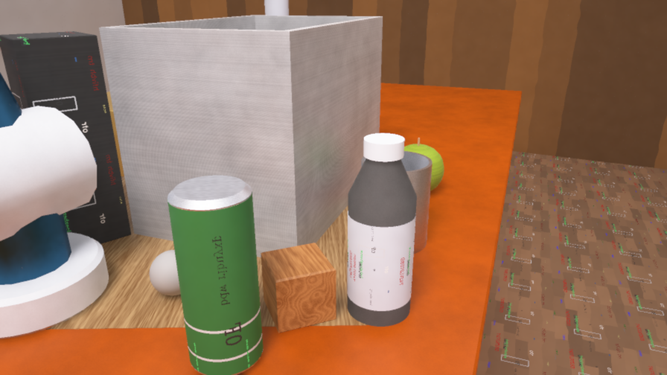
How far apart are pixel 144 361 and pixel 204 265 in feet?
0.36

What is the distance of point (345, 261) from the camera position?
1.612ft

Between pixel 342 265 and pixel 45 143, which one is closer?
pixel 45 143

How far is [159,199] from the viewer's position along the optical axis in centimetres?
52.0

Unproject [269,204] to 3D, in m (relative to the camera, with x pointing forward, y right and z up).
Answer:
(0.473, -0.061, -0.016)

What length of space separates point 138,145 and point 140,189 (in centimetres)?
5.0

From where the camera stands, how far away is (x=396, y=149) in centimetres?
35.5

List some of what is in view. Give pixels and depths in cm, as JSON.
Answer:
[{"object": "cube", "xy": [298, 286], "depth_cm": 37.8}, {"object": "can", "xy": [217, 272], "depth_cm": 30.9}, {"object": "bottle", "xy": [381, 234], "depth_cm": 36.5}]

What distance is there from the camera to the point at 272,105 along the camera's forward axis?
43.5 cm

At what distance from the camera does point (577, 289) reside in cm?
157.7

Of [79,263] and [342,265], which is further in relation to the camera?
[342,265]

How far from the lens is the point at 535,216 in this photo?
210.0cm

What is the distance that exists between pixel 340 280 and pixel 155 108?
24.5 cm

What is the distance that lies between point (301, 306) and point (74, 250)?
0.22m

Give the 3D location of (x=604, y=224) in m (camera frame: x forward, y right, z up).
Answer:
(2.022, 1.114, -0.151)

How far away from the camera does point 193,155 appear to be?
0.48 m

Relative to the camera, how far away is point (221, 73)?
17.39 inches

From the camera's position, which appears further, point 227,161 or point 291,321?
point 227,161
